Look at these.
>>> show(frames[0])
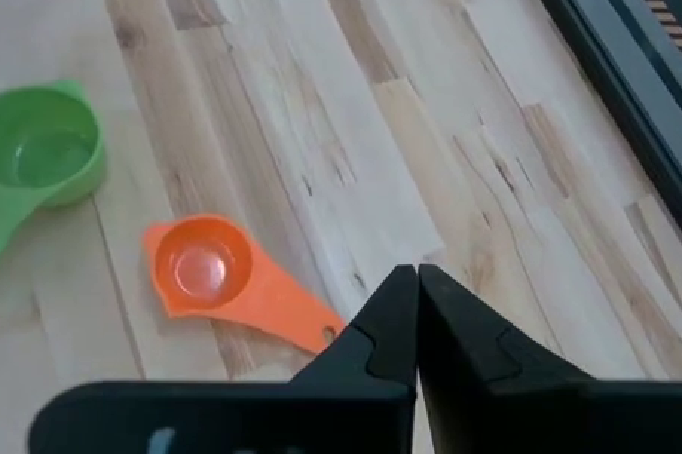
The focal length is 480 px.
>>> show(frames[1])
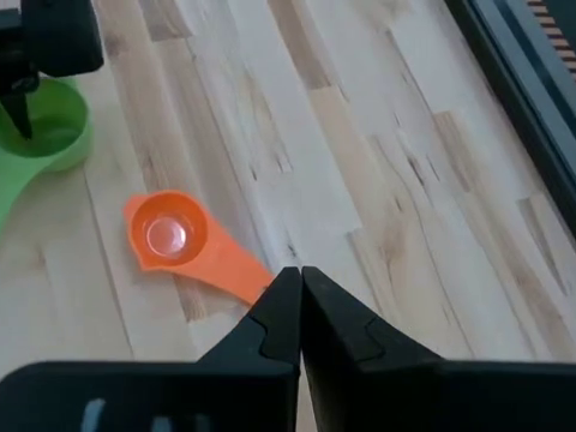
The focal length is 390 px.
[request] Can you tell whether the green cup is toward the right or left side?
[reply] left
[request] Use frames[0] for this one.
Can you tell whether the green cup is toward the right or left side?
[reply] left
